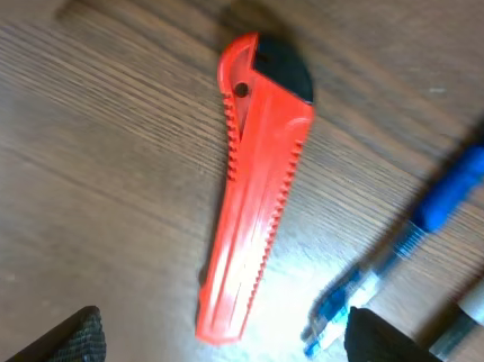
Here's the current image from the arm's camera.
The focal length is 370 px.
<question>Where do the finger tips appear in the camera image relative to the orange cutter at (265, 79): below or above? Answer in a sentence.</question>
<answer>In the camera image, the finger tips are below the orange cutter at (265, 79).</answer>
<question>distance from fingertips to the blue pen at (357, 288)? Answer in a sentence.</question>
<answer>Measured from the fingertips, the blue pen at (357, 288) is 10.5 centimetres away.</answer>
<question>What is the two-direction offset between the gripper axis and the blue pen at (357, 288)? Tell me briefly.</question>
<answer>Go 6.3 centimetres to the right and 4.6 centimetres down.</answer>
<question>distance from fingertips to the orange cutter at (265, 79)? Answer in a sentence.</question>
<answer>Measured from the fingertips, the orange cutter at (265, 79) is 8.6 centimetres away.</answer>
